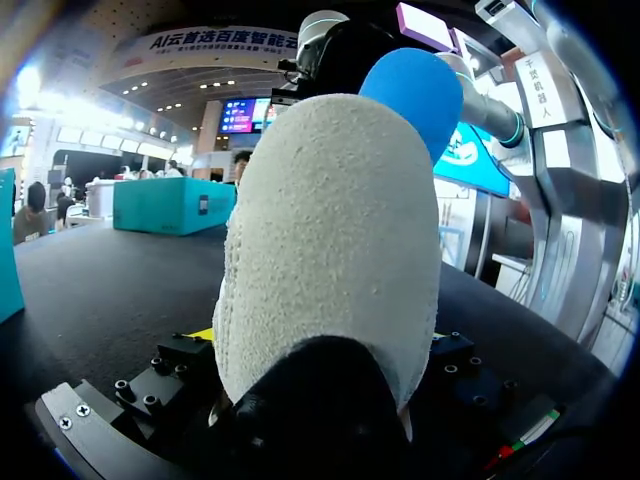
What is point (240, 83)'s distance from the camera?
476.8 centimetres

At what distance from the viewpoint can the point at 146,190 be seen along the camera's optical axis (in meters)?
0.390

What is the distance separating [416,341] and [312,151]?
0.058m

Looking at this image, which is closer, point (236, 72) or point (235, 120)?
point (236, 72)

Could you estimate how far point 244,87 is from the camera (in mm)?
4991

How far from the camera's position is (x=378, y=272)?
0.157 ft

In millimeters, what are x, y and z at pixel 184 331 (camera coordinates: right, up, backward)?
(-102, -66, -129)

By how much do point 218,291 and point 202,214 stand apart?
15.42 inches

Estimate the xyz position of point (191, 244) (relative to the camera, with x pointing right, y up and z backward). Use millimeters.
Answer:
(-253, 1, -370)

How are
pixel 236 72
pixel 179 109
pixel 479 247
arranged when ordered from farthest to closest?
pixel 179 109
pixel 236 72
pixel 479 247

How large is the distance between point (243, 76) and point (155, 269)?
698.4 cm

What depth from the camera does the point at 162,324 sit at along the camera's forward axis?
127mm

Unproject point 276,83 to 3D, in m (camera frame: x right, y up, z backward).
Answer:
(-1.273, 4.935, -4.993)

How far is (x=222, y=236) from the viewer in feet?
1.579

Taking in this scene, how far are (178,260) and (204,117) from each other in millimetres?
7277

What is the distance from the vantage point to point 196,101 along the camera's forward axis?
4863 millimetres

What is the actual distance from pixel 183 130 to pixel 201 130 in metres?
0.670

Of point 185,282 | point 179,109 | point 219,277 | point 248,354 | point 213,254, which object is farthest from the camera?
point 179,109

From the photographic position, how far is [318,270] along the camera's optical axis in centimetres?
4.7

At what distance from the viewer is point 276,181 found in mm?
52

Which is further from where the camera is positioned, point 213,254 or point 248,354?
point 213,254

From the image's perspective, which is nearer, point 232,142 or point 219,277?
point 219,277

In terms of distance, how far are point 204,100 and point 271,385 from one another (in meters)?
7.759
